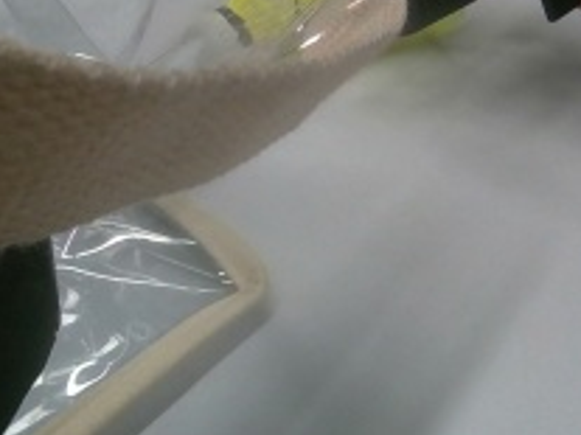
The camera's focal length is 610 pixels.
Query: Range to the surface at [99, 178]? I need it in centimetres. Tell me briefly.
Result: From where the picture was taken, the surface at [99, 178] is about 6.5 centimetres away.
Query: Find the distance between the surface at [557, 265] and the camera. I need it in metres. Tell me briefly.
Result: Relative to the camera, the surface at [557, 265] sits at a depth of 0.222 metres.
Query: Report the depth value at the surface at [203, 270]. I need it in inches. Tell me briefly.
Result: The surface at [203, 270] has a depth from the camera of 7.5 inches.
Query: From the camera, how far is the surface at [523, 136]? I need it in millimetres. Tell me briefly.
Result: Seen from the camera, the surface at [523, 136] lies at a depth of 274 millimetres.
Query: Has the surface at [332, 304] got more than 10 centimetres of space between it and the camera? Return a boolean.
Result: True
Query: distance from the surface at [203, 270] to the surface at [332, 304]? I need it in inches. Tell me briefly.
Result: Measured point to point, the surface at [203, 270] and the surface at [332, 304] are 1.7 inches apart.
